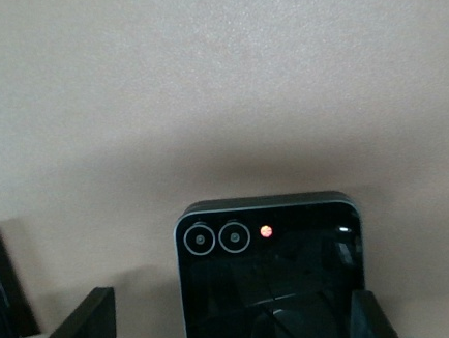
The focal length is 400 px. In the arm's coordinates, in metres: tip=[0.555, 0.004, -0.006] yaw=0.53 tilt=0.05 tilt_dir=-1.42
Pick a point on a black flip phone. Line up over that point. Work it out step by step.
Black flip phone: at (272, 299)
Where the gripper would land: (234, 298)
Offset right in the picture: about 0.015 m
Offset up in the picture: about 0.006 m
Picture right, in the arm's axes = (cos(yaw), sin(yaw)) = (cos(0.53), sin(0.53)) = (0.863, 0.506)
Picture up, in the arm's axes = (-sin(yaw), cos(yaw)) = (-0.506, 0.863)
Move = offset right * picture right + offset up * picture up = 0.015 * (0.863, 0.506) + 0.006 * (-0.506, 0.863) = (0.010, 0.013) m
New position = tip + move = (0.555, 0.004) + (0.010, 0.013) = (0.565, 0.017) m
Distance to move = sqrt(0.010^2 + 0.013^2) = 0.016 m
Lined up before the move (within 0.02 m)? 0.016 < 0.02, so yes
